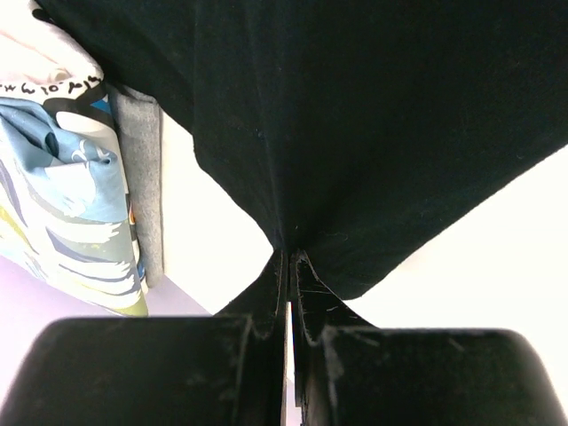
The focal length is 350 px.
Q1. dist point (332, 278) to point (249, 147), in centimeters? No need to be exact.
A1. 7 cm

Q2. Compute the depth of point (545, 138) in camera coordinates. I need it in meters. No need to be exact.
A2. 0.10 m

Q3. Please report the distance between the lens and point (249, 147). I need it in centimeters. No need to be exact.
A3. 15 cm

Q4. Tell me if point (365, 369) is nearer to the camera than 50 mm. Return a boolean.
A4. true

